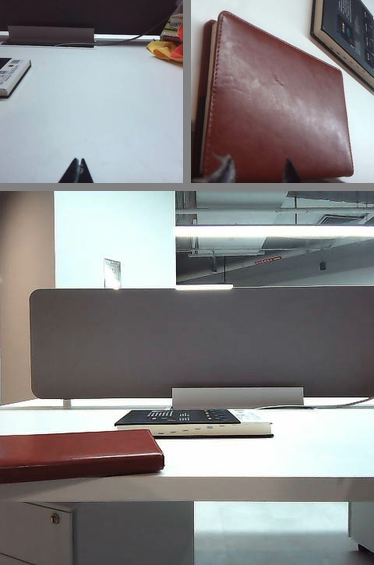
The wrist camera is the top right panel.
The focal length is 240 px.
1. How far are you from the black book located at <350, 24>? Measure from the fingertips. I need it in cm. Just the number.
38.3
